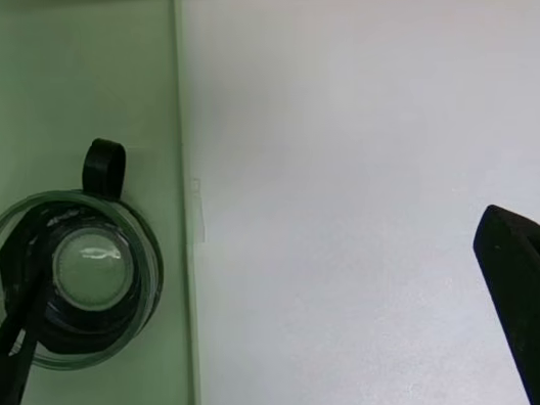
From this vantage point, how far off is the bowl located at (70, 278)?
In this image, the depth of the bowl located at (70, 278) is roughly 0.314 meters.

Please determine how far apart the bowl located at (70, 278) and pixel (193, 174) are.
Measured point to point, the bowl located at (70, 278) and pixel (193, 174) are 0.079 meters apart.

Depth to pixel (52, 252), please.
The distance between the camera and pixel (52, 252) comes out to 0.302 meters.

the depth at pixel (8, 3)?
Pixel (8, 3) has a depth from the camera of 0.319 meters.

